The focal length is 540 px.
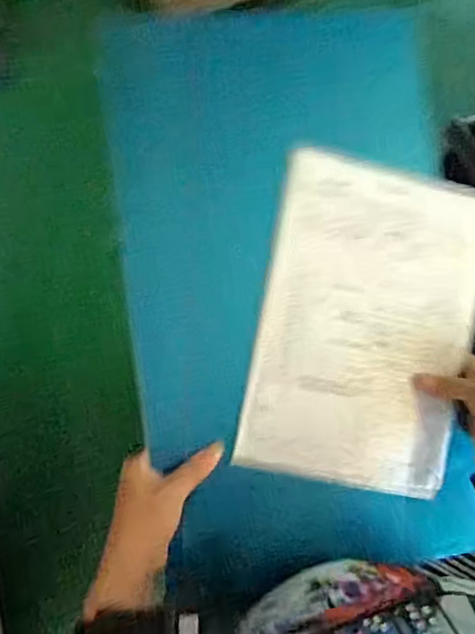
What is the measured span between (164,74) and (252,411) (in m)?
1.550

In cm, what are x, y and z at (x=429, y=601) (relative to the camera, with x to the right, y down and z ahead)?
(9.8, 14.4, 28.6)

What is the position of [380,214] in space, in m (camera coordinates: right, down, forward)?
(0.145, -0.104, 0.535)

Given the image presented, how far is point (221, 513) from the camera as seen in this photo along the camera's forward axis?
529mm

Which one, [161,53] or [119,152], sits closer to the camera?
[119,152]

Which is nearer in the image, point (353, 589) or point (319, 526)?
point (353, 589)

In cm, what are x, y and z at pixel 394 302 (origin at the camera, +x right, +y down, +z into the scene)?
(16.1, -1.5, 54.5)

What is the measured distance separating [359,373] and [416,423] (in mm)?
78

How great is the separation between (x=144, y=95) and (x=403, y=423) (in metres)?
1.489

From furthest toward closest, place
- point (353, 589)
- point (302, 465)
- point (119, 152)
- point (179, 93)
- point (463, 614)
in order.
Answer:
point (179, 93) → point (119, 152) → point (302, 465) → point (353, 589) → point (463, 614)

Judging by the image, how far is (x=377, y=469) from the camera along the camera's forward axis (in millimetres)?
534

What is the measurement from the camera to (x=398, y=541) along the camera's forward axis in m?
0.554

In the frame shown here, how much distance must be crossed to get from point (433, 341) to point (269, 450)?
7.90 inches

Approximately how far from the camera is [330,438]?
20.88 inches

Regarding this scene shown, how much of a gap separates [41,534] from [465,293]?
99.2cm

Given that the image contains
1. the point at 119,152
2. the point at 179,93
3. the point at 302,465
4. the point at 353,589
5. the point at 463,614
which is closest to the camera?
the point at 463,614

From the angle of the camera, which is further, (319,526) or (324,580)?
(319,526)

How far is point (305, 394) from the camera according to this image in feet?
1.725

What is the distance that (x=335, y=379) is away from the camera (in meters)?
0.532

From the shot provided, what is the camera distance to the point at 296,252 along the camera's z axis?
1.681 ft

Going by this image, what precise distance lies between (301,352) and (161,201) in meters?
1.172

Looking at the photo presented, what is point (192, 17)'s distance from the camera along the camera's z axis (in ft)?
5.737

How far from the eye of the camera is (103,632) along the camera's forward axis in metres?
0.430
